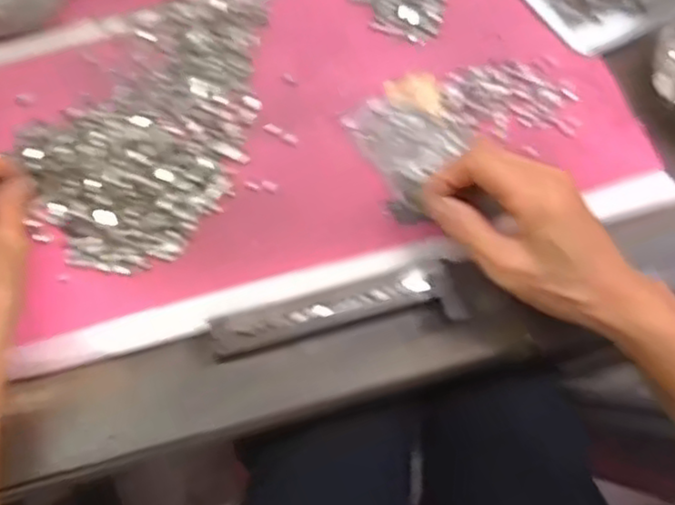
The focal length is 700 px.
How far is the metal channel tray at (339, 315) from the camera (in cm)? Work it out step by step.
Edges: (207, 333), (454, 290)
Physical span ≈ 15.1 cm
Apparent span = √((454 - 207)² + (333 - 290)²) = 251 px
Depth = focal length × physical span / apparent span = 700 × 15.1 / 251 = 42.1 cm
